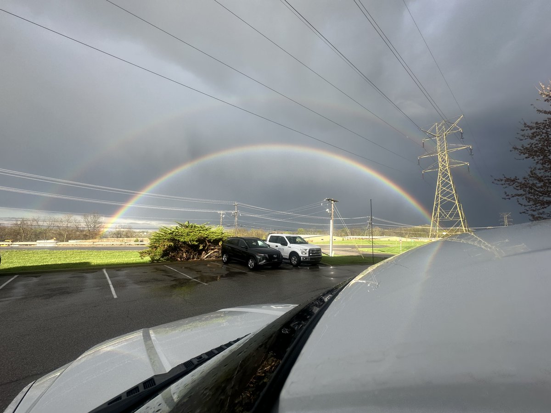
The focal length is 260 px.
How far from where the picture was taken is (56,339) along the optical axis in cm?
437

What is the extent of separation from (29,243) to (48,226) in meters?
12.7

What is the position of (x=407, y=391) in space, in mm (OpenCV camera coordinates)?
(268, 377, 522)

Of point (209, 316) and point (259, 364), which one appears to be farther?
point (209, 316)

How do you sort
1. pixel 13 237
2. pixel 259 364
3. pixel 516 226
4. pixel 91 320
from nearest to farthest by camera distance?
pixel 259 364 → pixel 516 226 → pixel 91 320 → pixel 13 237

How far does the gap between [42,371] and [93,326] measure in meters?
1.76

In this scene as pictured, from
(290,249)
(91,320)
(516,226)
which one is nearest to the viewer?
(516,226)

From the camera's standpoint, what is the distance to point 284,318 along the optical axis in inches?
49.6

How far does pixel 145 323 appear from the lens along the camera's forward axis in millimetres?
5117

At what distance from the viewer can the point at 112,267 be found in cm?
1386

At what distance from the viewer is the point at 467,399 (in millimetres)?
474

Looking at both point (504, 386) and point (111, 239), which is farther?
point (111, 239)

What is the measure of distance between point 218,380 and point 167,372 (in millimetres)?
706

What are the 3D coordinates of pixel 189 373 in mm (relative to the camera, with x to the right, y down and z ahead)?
(-364, 707, 1081)

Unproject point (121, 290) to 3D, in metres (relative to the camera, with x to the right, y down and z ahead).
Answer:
(-5.03, 2.75, 8.34)

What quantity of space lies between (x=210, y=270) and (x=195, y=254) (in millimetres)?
5369

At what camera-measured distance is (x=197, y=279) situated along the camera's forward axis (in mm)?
10445

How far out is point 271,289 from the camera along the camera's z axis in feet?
28.6

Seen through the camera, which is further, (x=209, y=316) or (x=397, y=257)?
(x=209, y=316)

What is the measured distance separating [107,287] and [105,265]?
258 inches

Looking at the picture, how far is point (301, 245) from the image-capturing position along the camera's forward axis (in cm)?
1683

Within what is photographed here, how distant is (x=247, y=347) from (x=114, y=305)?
279 inches

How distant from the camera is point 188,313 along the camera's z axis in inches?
231
